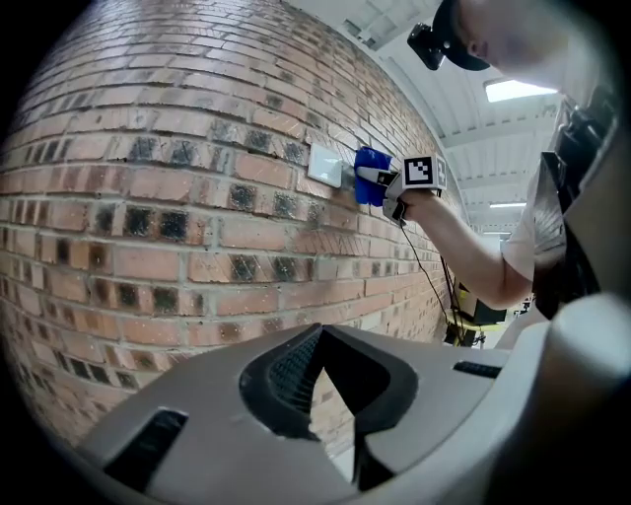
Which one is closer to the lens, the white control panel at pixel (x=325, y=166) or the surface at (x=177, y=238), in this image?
surface at (x=177, y=238)
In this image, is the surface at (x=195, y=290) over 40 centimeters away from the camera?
no
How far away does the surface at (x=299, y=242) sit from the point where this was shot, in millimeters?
304
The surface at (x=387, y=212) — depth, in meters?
0.32
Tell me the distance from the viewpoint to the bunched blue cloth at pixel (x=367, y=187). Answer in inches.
14
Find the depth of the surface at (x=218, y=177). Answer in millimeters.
213
